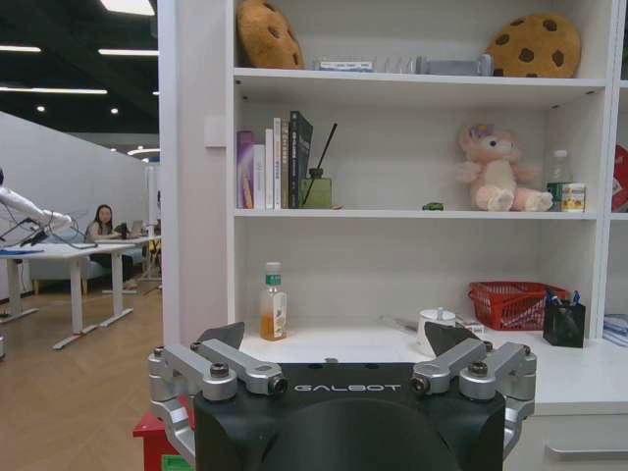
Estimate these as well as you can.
Compute the real length of the small bottle at x=273, y=303. Report lengths in millimetres. Roughly is fine. Spell it out.
Two hundred two millimetres
I'm curious how wide the small bottle at x=273, y=303 is. Report lengths in millimetres. Roughly is fine. Spell it out.
Sixty-nine millimetres
